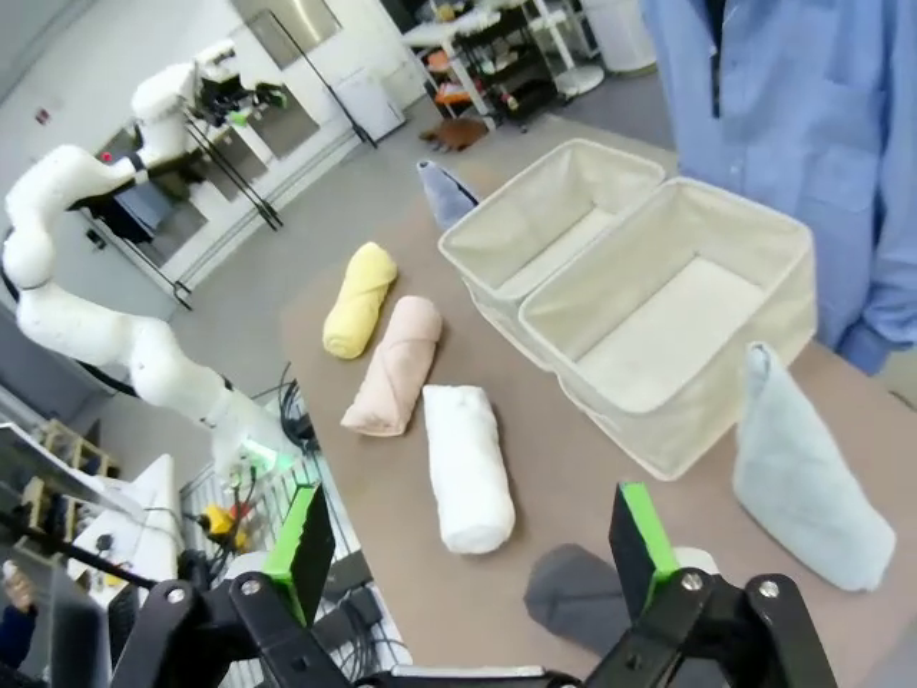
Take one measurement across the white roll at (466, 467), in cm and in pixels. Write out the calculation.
Physical size ≈ 8.5 cm
Endpoints: (430, 474), (501, 461)
Apparent size = √((501 - 430)² + (474 - 461)²) = 72 px
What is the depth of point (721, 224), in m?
0.57
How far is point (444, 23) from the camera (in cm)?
288.2
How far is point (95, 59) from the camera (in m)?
2.85
